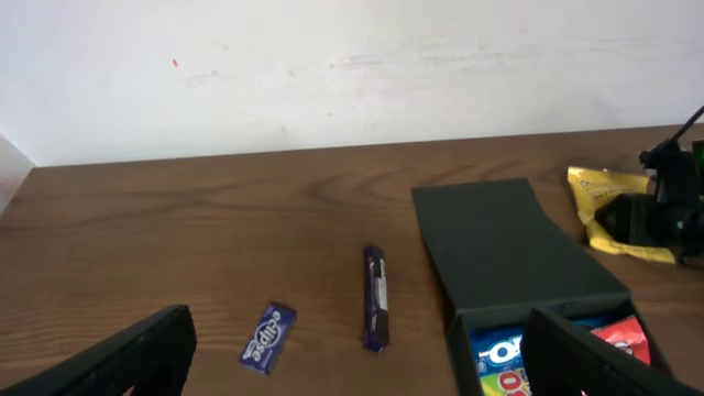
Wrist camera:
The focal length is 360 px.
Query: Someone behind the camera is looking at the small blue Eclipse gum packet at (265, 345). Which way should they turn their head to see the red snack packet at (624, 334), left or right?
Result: right
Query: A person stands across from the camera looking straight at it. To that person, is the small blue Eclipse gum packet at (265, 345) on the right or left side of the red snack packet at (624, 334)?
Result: right
